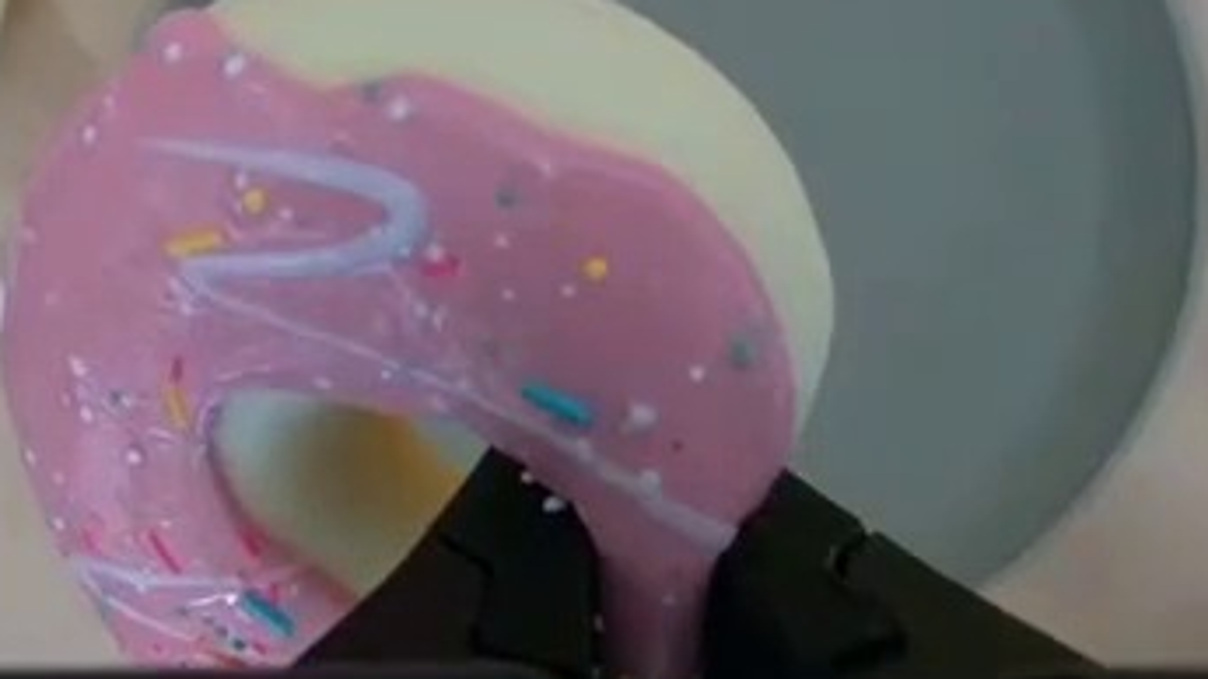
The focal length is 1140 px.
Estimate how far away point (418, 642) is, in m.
0.061
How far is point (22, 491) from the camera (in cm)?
26.1
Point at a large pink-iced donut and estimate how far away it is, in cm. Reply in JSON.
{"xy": [418, 201], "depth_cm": 8.1}
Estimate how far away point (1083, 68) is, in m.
0.204
